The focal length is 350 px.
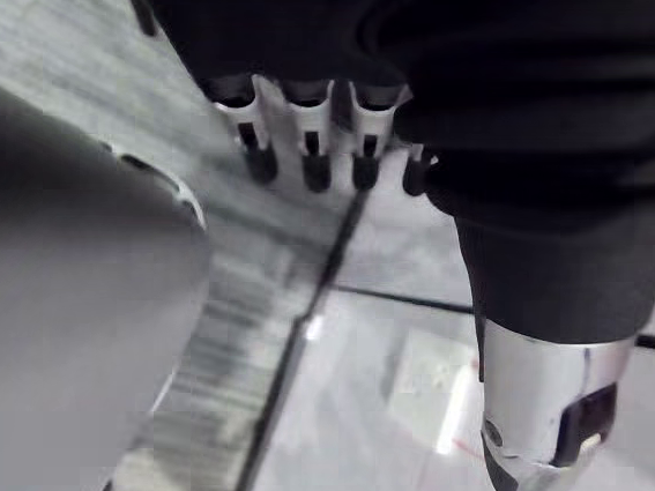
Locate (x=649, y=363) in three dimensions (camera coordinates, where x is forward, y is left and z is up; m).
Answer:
(0.160, -0.157, -0.057)

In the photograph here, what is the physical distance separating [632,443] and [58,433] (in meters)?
0.24

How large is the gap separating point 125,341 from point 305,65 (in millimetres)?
118

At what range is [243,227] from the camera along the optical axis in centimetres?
60.3

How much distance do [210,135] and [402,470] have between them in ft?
1.78

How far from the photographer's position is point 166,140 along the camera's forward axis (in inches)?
22.51

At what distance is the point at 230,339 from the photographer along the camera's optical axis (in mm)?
587

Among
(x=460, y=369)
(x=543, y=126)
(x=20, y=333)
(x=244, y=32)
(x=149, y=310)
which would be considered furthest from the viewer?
(x=460, y=369)

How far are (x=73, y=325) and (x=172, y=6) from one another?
0.323 ft

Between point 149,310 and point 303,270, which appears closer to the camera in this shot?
point 149,310

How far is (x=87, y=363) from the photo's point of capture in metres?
0.12

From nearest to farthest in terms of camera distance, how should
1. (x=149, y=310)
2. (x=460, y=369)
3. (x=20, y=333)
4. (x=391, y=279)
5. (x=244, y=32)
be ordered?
(x=244, y=32) → (x=20, y=333) → (x=149, y=310) → (x=460, y=369) → (x=391, y=279)

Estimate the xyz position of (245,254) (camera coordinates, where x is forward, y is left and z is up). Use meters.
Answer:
(0.601, 0.136, -0.017)

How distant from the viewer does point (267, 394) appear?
0.60 m

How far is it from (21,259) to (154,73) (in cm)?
57.0

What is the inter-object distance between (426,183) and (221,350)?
57.3 cm

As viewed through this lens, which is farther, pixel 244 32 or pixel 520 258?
pixel 244 32

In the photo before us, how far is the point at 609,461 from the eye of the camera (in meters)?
0.16

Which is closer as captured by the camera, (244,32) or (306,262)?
(244,32)

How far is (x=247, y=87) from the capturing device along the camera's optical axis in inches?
5.06

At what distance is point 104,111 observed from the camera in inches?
21.50

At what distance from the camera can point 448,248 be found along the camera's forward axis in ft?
1.09

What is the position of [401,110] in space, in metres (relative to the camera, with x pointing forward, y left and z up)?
(0.071, -0.015, 0.027)
